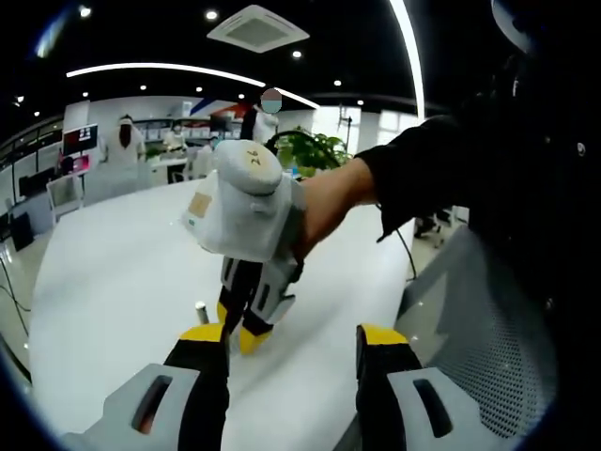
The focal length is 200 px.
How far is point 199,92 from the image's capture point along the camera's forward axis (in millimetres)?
3638

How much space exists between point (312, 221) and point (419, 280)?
28.3cm

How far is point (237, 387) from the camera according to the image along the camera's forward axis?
15.2cm

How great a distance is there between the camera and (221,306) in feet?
0.66

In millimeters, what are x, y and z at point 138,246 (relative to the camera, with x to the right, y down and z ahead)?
(-377, 32, 360)

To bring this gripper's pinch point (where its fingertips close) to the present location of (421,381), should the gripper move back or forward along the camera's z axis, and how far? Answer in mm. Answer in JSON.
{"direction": "back", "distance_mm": 70}

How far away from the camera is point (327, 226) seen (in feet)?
0.57

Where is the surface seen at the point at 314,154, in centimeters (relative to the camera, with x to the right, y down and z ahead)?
(7.4, -35.6, 84.9)

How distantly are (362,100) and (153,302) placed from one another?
5.19 m

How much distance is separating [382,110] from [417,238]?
3.21 m

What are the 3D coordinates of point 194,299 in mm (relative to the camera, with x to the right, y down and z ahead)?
(-156, 100, 261)

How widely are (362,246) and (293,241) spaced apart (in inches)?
14.53

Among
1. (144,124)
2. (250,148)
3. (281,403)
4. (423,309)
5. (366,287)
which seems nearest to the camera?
(250,148)

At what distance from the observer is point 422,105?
288.6cm

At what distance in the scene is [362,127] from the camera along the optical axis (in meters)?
4.20

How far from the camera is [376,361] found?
66 mm

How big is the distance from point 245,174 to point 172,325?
23.3 cm

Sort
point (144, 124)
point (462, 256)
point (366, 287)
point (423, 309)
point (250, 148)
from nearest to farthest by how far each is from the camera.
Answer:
point (250, 148)
point (462, 256)
point (423, 309)
point (366, 287)
point (144, 124)

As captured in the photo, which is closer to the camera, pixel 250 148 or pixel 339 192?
pixel 250 148

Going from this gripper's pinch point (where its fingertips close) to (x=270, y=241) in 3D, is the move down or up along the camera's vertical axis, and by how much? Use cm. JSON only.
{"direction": "up", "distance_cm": 5.3}

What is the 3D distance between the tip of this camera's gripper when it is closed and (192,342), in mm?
68

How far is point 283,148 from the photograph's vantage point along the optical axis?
36.43 inches

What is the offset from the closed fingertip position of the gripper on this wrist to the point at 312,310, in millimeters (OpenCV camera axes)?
(18, 54, 159)

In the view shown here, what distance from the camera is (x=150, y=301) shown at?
0.23m

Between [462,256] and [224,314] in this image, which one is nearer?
[224,314]

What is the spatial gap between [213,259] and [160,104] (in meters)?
5.17

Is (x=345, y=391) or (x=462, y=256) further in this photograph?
(x=462, y=256)
